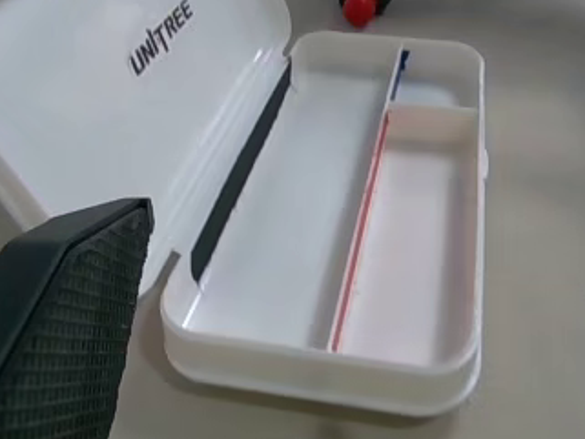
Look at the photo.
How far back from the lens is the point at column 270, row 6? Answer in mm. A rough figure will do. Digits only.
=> 338
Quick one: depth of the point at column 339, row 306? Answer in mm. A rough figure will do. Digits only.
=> 215
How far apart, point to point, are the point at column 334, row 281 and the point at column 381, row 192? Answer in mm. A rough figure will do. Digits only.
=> 50
